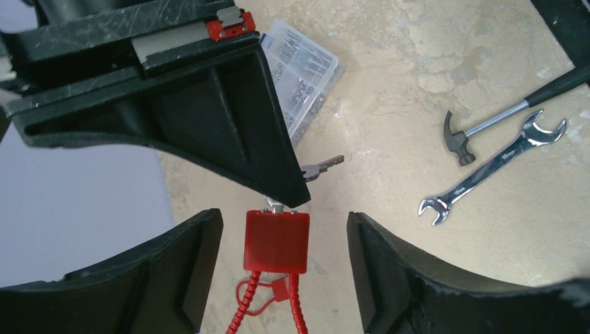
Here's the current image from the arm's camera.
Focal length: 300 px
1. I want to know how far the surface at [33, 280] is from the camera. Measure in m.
The depth is 0.458 m.
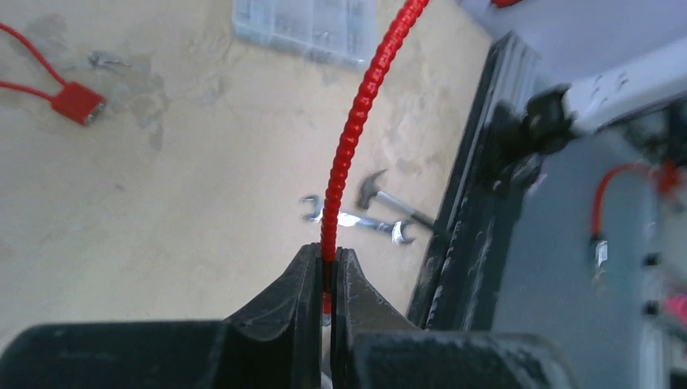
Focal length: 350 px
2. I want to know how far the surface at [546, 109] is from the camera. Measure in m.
The depth is 0.513 m.
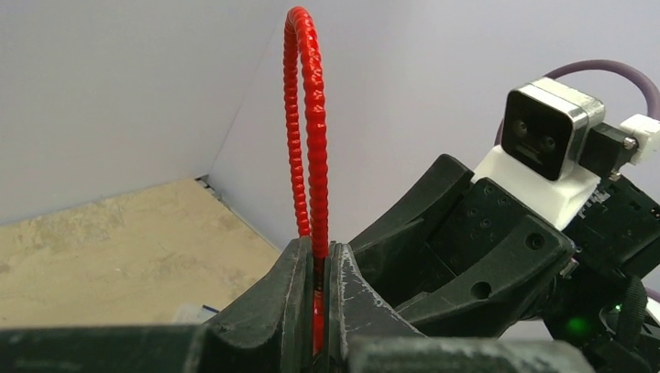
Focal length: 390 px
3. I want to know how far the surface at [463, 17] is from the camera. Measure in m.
The depth is 0.635 m.
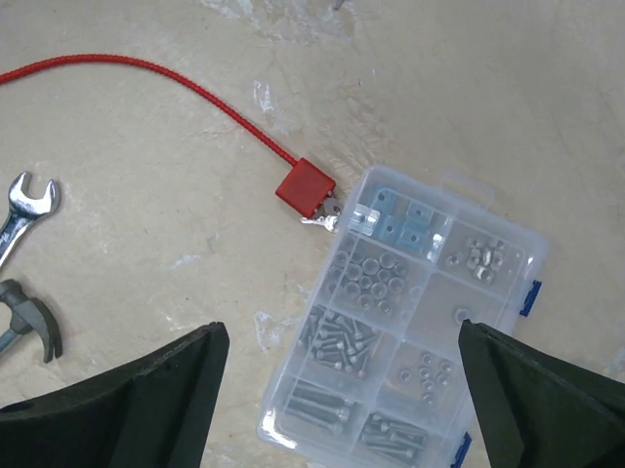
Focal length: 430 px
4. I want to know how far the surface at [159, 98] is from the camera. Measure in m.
The depth is 0.322 m.
